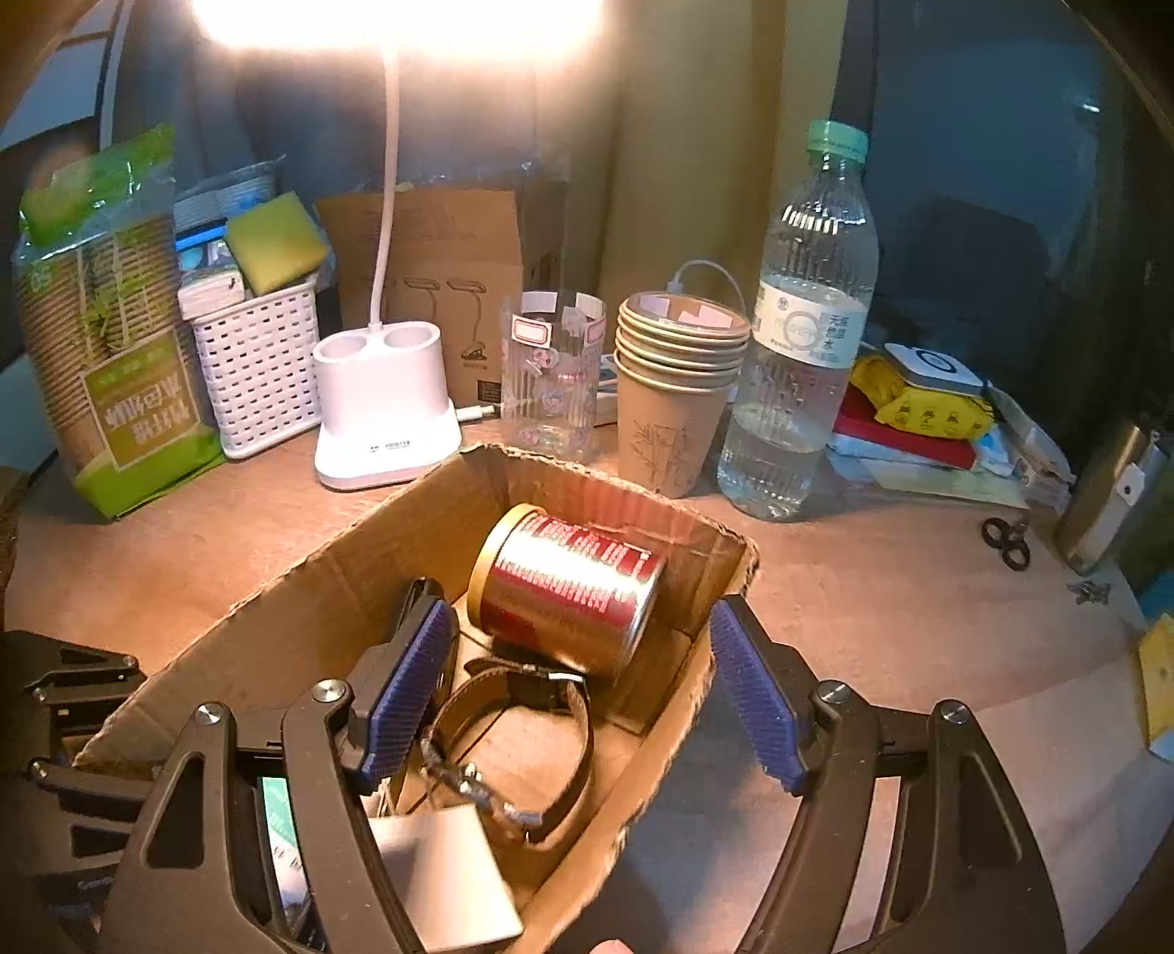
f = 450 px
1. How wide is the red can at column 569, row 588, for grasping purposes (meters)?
0.062
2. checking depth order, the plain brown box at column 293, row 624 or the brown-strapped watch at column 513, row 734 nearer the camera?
plain brown box
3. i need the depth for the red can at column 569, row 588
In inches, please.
5.8
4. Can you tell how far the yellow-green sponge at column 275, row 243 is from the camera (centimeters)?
21.8
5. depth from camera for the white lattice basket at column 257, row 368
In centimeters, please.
24.8
